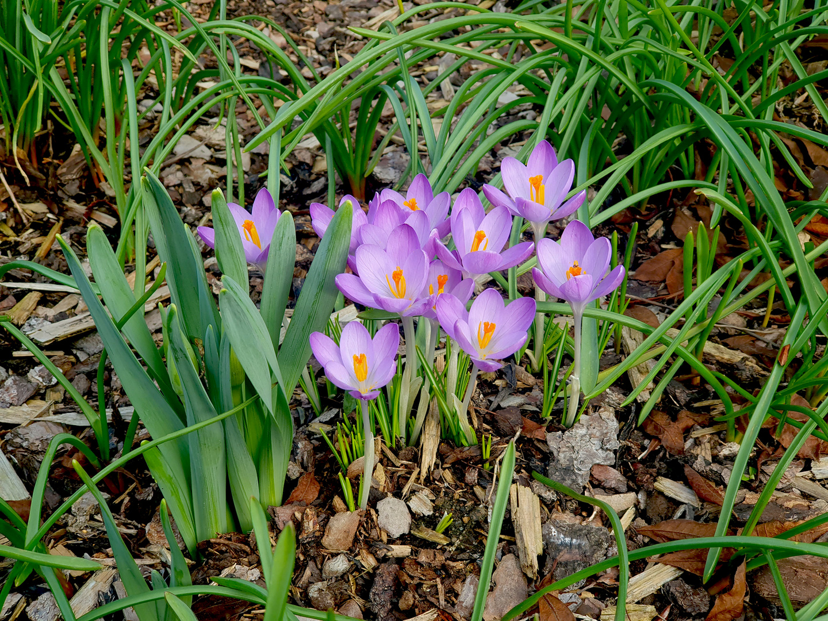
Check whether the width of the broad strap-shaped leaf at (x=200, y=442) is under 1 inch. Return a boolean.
true
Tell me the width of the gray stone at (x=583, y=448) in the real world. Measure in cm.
roughly 4.6 centimetres
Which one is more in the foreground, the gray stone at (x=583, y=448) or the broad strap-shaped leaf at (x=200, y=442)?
the broad strap-shaped leaf
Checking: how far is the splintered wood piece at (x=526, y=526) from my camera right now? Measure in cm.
roughly 39.9 centimetres
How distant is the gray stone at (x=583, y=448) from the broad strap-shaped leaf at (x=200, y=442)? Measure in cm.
roughly 19.3 centimetres
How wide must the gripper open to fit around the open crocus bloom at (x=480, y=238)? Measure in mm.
roughly 35 millimetres
